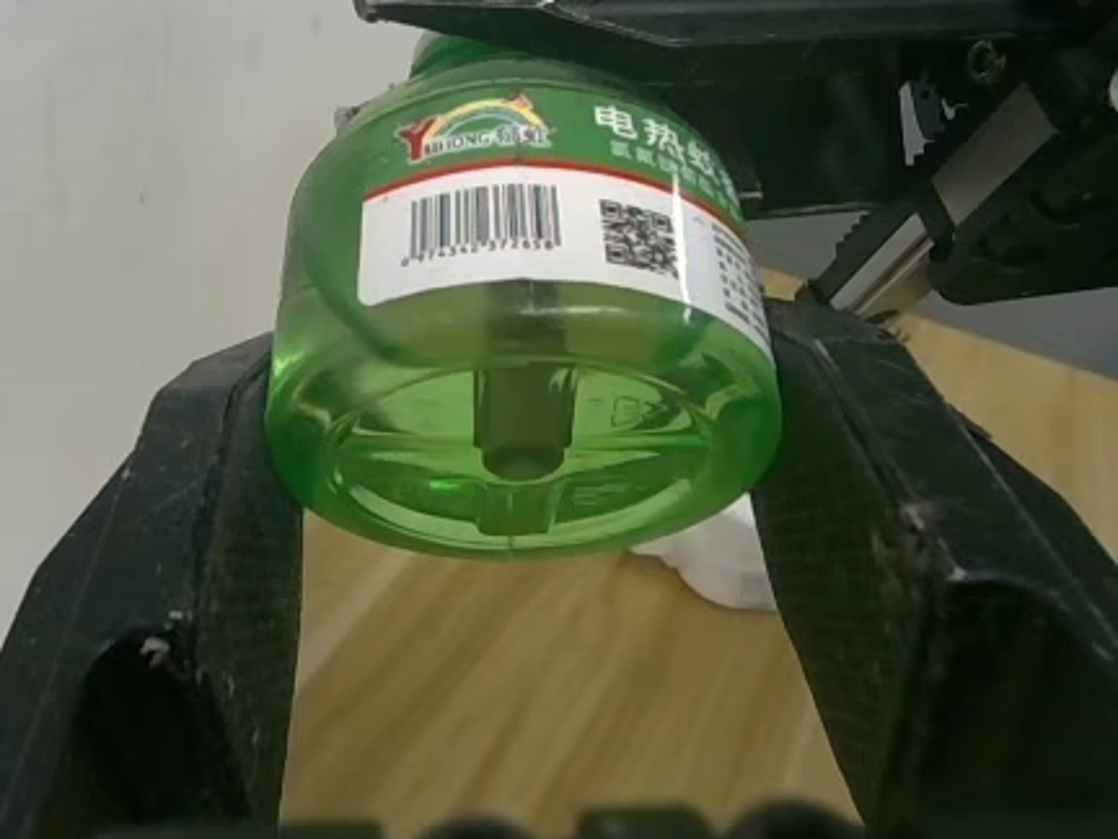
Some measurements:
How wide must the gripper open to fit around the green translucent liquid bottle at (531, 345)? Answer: 4.0 centimetres
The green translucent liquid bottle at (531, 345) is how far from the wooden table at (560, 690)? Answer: 29.4 centimetres
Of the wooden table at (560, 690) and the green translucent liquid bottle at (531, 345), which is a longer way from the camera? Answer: the wooden table
